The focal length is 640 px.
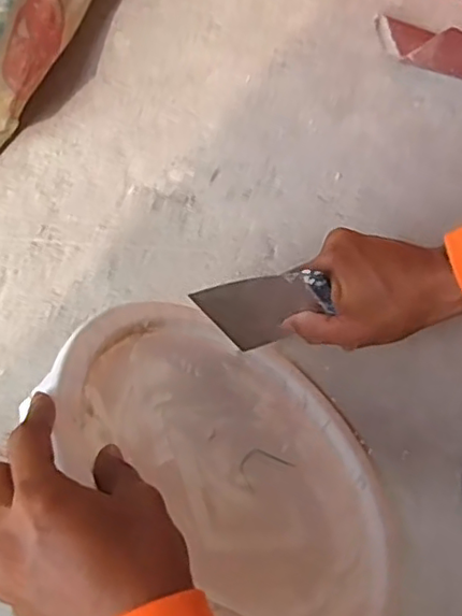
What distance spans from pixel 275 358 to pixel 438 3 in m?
0.44

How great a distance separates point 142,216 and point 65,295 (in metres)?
0.11

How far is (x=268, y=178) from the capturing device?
0.64 m

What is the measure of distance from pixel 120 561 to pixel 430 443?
37.7 cm

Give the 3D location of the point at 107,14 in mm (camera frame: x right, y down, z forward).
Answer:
(-131, -311, 694)

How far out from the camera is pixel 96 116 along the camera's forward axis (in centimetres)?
65.8

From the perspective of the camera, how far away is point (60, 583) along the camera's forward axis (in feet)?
0.91

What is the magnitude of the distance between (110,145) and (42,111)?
7.7 centimetres

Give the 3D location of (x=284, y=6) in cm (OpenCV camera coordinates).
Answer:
(5.7, -32.0, 70.0)

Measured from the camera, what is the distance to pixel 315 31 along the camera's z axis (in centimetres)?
70.1

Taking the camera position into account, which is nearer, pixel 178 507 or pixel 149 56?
pixel 178 507

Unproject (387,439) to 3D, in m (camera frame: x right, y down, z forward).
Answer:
(0.142, 0.120, 0.576)

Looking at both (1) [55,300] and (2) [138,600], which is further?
(1) [55,300]

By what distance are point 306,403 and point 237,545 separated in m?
0.18

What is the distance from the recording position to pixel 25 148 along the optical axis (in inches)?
25.26

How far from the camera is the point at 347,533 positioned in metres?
0.48

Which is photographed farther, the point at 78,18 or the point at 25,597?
the point at 78,18

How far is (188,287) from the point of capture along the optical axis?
599 millimetres

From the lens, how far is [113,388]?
0.42 metres

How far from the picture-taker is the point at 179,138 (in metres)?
0.65

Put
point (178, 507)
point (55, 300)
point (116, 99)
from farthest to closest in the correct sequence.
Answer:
point (116, 99) → point (55, 300) → point (178, 507)

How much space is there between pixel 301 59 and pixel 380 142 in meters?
0.13

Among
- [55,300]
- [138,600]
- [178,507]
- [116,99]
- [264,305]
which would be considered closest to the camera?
[138,600]
